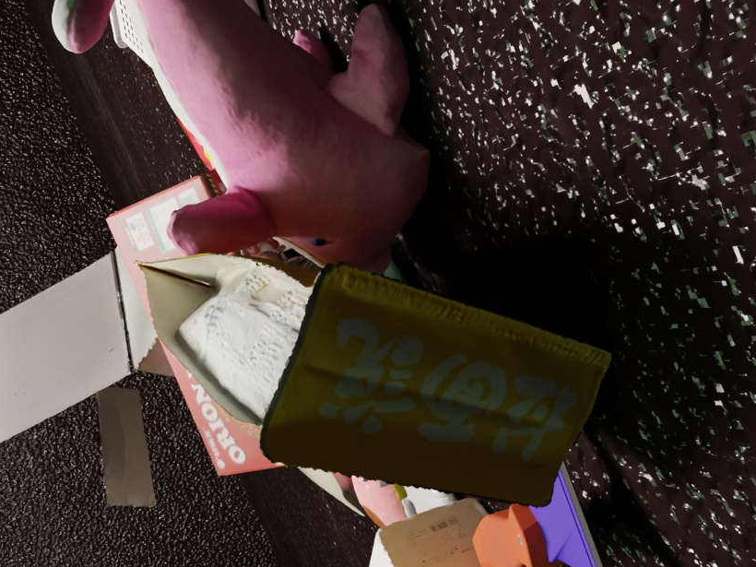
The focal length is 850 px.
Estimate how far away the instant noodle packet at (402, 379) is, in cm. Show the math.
Endpoints: (150, 313), (598, 388)
Actual size ~ 23.6 cm
Size in the image = sqrt((598 - 150)**2 + (388 - 313)**2) = 454 px
Depth = focal length * actual size / size in the image = 850 * 23.6 / 454 = 44.2 cm
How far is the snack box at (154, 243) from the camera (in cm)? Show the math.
Endpoints: (159, 191), (271, 468)
Actual size ~ 24.0 cm
Size in the image = sqrt((271 - 159)**2 + (468 - 191)**2) = 299 px
Depth = focal length * actual size / size in the image = 850 * 24.0 / 299 = 68.2 cm
